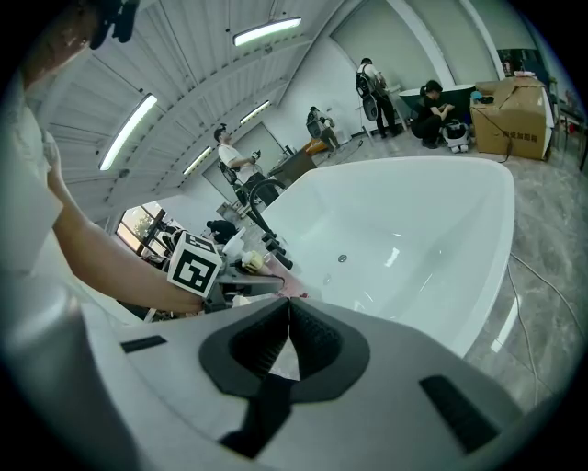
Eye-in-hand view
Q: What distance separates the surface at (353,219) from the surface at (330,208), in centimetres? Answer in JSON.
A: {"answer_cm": 31.2}
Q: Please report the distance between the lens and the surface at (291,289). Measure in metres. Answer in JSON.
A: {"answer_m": 0.293}
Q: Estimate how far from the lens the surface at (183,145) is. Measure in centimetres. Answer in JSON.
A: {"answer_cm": 280.4}
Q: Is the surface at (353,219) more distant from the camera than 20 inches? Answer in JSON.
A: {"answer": true}
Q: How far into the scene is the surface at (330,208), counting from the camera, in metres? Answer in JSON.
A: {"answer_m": 1.335}
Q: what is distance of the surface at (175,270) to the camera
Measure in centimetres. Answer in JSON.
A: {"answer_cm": 15.8}
